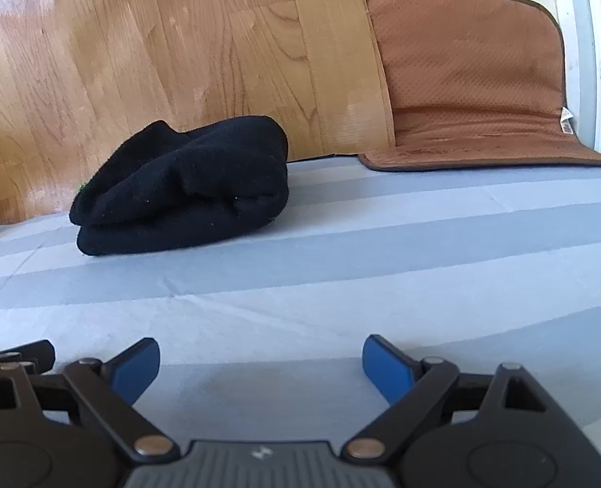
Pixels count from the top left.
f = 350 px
Please estimate how far the sheet seen at (364, 276) lies from the garment seen at (185, 188). (in centimeters)
approximately 13.9 cm
I'm wondering how far the surface at (392, 66) is from the surface at (46, 217). (in centimeters)
approximately 54.6 cm
The surface at (392, 66) closer than the garment seen at (185, 188)? Reply YES or NO.
NO
Depth reading at the surface at (527, 219) in centimeters?
approximately 23.7 cm
